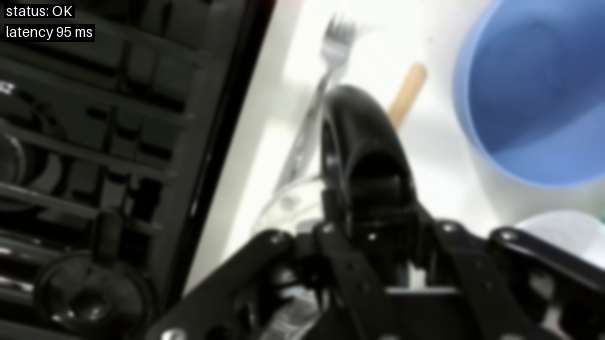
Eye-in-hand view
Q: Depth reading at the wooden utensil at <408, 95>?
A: I'd estimate 315 millimetres.
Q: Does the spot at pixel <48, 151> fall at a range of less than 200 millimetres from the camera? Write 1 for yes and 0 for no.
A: 0
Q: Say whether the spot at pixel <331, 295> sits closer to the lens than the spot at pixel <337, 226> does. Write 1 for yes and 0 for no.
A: 1
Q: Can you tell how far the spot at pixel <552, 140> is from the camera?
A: Maybe 318 millimetres.
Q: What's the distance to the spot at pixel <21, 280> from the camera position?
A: Somewhere near 328 millimetres.
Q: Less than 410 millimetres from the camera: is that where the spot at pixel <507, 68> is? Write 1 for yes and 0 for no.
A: 1
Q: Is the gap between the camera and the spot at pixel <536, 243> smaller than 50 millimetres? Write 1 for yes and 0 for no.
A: 0
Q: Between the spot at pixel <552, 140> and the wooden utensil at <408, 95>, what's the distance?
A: 139 millimetres or so.
